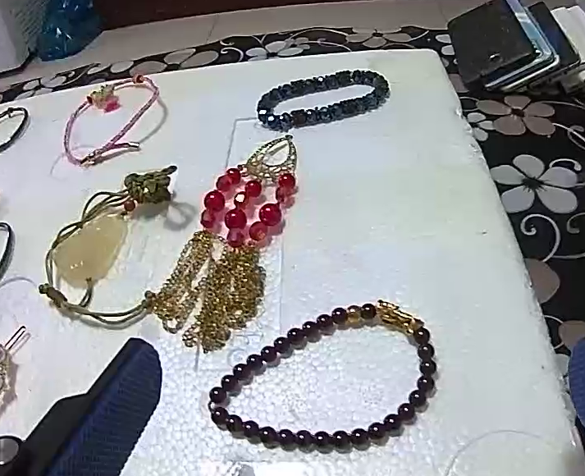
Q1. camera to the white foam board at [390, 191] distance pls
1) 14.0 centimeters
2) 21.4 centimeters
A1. 2) 21.4 centimeters

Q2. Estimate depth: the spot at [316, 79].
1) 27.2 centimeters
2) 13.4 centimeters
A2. 1) 27.2 centimeters

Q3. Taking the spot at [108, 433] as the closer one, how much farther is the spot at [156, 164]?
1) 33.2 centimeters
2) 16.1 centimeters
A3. 2) 16.1 centimeters

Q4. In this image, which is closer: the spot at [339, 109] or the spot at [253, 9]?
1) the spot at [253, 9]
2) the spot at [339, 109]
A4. 2) the spot at [339, 109]

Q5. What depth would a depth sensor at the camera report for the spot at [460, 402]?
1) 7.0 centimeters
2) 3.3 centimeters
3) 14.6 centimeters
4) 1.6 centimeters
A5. 3) 14.6 centimeters

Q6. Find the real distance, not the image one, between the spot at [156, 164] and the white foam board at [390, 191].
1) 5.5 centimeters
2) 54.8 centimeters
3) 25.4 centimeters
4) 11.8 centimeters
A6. 4) 11.8 centimeters

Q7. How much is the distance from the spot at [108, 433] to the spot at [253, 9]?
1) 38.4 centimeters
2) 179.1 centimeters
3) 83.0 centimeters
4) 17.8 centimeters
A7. 2) 179.1 centimeters

